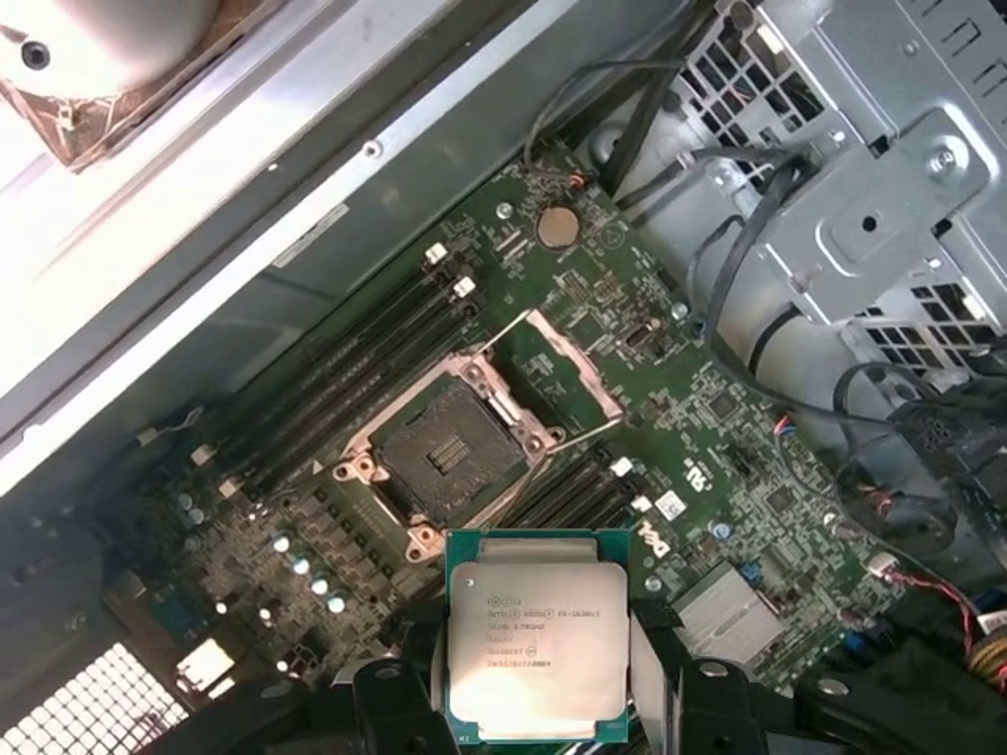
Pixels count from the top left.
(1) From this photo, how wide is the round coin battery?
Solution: It's about 2.1cm across.
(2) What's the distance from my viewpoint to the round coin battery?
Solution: Estimated at 30.5cm.
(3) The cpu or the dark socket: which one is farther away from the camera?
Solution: It would be the dark socket.
